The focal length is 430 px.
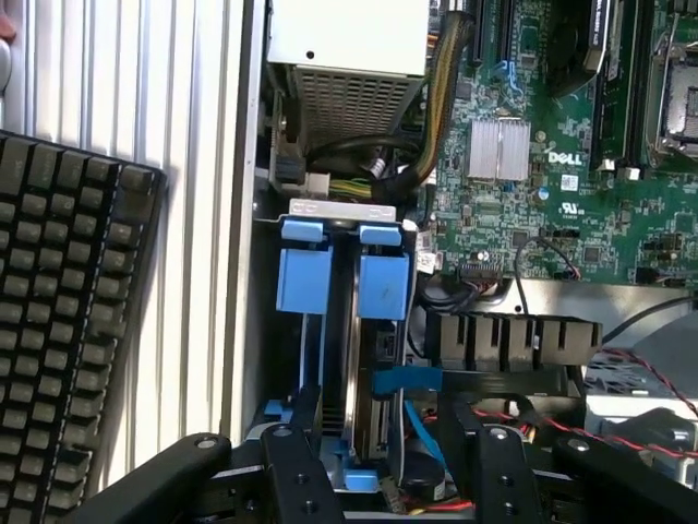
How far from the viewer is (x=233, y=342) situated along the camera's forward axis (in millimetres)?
166

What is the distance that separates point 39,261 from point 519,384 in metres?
0.323

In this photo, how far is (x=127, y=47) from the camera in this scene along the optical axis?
326 mm

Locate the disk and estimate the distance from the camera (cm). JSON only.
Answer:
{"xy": [371, 409], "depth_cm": 19.1}

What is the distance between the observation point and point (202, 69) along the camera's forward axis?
1.084 feet

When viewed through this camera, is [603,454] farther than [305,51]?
No

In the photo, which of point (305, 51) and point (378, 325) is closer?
point (305, 51)

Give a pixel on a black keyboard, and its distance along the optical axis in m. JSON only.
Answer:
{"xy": [65, 307], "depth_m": 0.295}

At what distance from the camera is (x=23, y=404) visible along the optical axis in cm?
30.1

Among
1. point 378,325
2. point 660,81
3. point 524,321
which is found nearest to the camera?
point 378,325

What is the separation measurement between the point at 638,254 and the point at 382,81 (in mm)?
271

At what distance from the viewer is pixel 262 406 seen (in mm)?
236

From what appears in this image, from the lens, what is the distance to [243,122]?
16.3cm

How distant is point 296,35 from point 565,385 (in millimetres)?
233

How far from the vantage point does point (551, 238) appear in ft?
1.074

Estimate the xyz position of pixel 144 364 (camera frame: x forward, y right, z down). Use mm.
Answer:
(339, -162, 77)

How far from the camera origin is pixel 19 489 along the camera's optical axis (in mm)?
300

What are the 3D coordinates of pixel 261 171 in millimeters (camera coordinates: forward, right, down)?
(185, -37, -41)

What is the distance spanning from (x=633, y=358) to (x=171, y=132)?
1.322ft
